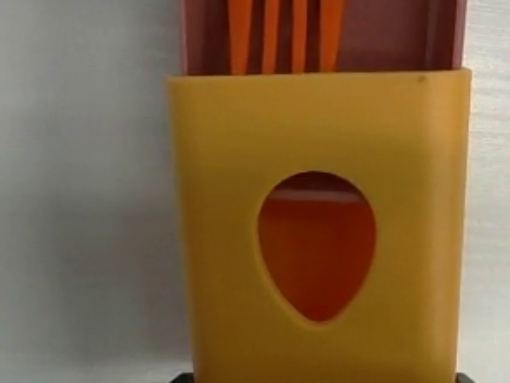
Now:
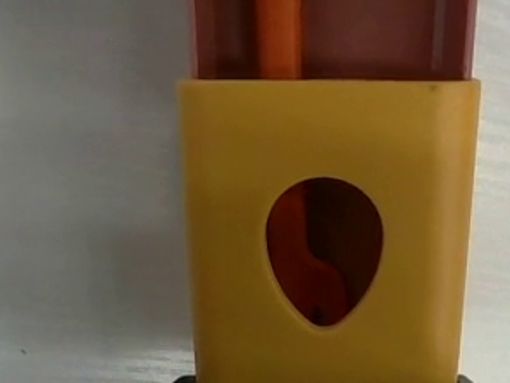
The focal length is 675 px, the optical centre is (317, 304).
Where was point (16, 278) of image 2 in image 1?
out of view
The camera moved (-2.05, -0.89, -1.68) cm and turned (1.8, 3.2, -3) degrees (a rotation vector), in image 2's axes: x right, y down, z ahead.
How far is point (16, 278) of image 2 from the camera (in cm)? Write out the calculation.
Match in image 1: out of view, so can't triangulate
Depth ≈ 15.9 cm
